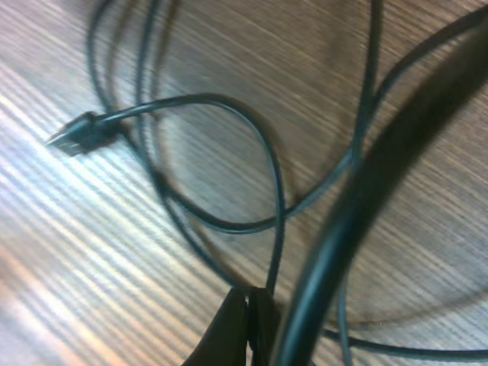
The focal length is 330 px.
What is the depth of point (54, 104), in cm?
15.6
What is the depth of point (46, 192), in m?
0.17
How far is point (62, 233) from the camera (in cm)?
16.9
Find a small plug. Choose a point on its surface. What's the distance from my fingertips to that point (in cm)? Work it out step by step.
Where the fingertips would meet: at (250, 303), depth ≈ 9.5 cm
Small plug: at (85, 133), depth ≈ 15.0 cm
Forward = object depth − fingertip depth = 15.0 − 9.5 = 5.5 cm
Right of the fingertips ≈ -7.5 cm
Down from the fingertips ≈ -5.7 cm
Distance = √(forward² + right² + down²) = √(5.5² + (-7.5)² + (-5.7)²) = 10.9 cm
